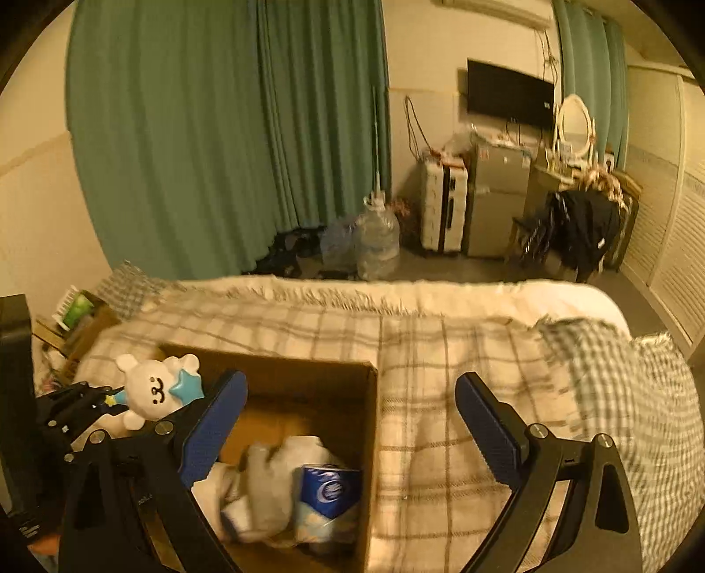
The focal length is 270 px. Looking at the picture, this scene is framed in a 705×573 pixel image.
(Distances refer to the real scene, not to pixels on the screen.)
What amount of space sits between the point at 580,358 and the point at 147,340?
56.1 centimetres

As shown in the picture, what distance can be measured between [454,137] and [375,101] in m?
0.625

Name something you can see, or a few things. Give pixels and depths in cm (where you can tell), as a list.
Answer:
- figurine (153,389): 13.4 cm
- plaid blanket (427,418): 26.3 cm
- blue tissue pack (328,491): 17.4 cm
- box (370,423)

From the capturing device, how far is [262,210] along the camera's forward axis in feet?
6.014

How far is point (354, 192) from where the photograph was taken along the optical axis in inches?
80.33

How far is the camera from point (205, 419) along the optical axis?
0.236 feet

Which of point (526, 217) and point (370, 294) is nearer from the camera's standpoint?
point (370, 294)

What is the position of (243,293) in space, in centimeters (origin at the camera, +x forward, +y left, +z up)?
(57.8, 24.3, 0.4)

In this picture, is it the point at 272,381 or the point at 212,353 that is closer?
the point at 212,353

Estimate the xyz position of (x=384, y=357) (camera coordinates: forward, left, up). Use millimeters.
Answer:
(341, -42, -80)

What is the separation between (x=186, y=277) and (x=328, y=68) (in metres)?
1.706

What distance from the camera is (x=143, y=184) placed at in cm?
74.5

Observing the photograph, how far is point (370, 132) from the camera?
5.742 ft

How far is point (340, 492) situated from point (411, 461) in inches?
3.65

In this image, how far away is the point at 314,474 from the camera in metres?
0.180

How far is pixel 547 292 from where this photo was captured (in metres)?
0.507

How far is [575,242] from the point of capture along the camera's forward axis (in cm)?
84.7

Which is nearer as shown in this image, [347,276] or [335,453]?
[335,453]
